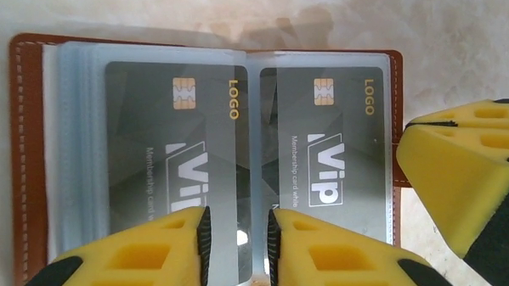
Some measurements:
Q: does the credit card at (x=178, y=116) sit more than 44 millimeters away from the gripper's straight-ahead line?
A: no
Q: To get the card holder at (x=28, y=120) over to the credit card at (x=178, y=116), would it have to go right or left in the image?
A: right
Q: From the camera's view, is my hand to the right of the reddish-brown leather cover at (x=31, y=226)?
A: yes
